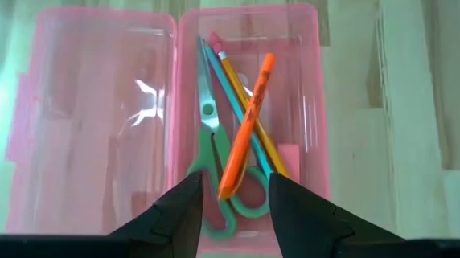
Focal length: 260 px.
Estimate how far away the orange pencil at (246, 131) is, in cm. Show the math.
Actual size: about 13.9 cm
Edge pixels: (224, 198), (272, 54)
Apparent size = sqrt((272 - 224)^2 + (198 - 54)^2) = 152 px
Distance = focal length * actual size / apparent size = 260 * 13.9 / 152 = 23.8 cm
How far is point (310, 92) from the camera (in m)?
0.242
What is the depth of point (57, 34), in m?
0.288
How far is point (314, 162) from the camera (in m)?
0.230
